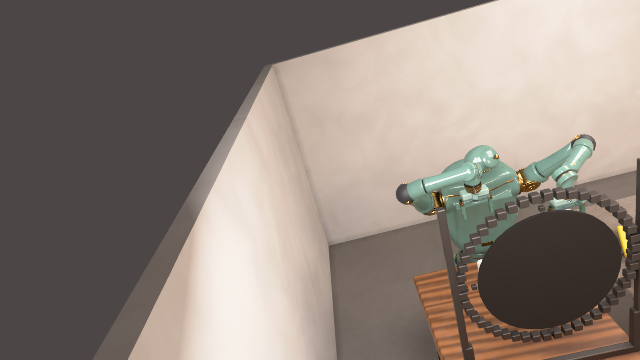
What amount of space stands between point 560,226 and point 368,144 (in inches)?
95.50

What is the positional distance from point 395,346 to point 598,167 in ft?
8.14

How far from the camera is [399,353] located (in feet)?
8.89

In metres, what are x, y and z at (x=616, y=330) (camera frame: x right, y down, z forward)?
(1.087, 0.552, 1.601)

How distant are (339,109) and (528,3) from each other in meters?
1.60

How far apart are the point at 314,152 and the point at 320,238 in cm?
71.9

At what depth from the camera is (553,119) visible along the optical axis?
3608 mm

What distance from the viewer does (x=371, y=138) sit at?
3.64 meters

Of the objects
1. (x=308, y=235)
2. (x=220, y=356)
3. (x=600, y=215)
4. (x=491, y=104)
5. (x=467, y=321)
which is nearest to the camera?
(x=220, y=356)

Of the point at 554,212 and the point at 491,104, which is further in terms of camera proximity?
the point at 491,104

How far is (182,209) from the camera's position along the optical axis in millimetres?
1191

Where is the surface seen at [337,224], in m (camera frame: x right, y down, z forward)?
(0.159, 0.403, 3.957)

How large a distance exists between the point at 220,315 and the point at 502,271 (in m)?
0.85

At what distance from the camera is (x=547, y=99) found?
3.54 m

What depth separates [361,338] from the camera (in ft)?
9.53

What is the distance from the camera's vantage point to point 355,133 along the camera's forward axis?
3.62m

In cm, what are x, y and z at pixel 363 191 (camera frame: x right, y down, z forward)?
(38.1, 10.1, 383.1)

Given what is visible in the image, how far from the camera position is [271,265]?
174.3cm

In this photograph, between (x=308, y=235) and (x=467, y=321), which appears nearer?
(x=467, y=321)

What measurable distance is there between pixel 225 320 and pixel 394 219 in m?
2.97

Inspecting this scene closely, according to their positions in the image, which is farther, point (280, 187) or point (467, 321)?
point (280, 187)

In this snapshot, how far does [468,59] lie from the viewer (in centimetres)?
339.8

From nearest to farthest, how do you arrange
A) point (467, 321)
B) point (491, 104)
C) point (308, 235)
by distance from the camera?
point (467, 321)
point (308, 235)
point (491, 104)
